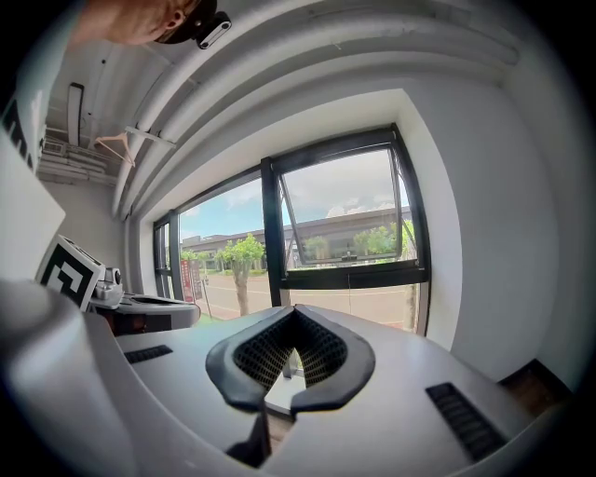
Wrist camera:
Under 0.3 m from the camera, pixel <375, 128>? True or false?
False
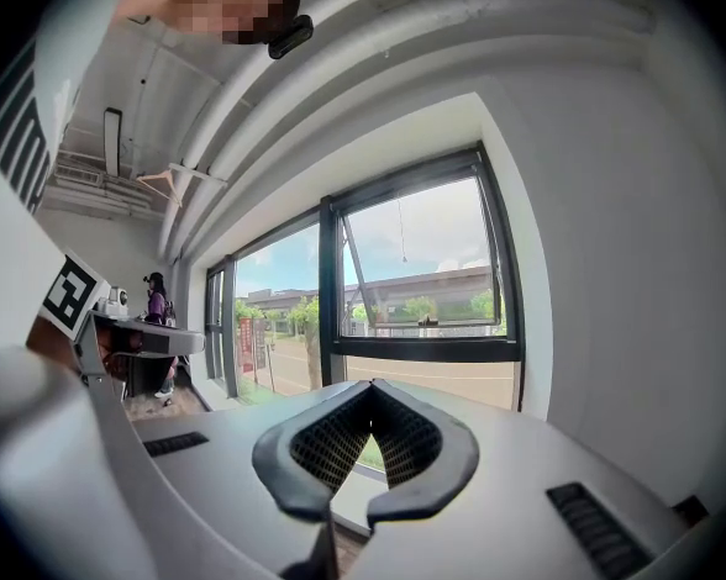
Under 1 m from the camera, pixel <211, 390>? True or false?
False
